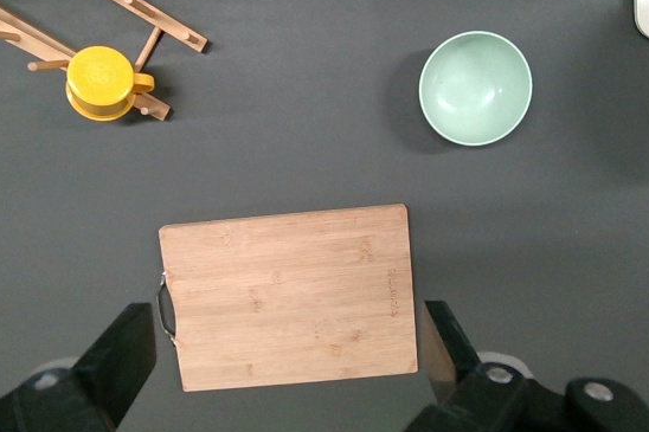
<question>how far forward along the approach axis is the yellow cup seen at (103, 86) relative to the finger tips
No need to be exact. Tell me briefly.</question>
<answer>Close to 340 millimeters.</answer>
<question>Tell me the sideways distance I'd have to cover to line up with the yellow cup seen at (103, 86). No need to be exact. Tell me briefly.</question>
<answer>Just about 223 millimeters to the left.</answer>
<question>How much higher or lower than the tool line is the yellow cup seen at (103, 86), as seen by the wrist camera? No need to be exact. Tell me briefly.</question>
<answer>Nudge it 109 millimeters up.</answer>
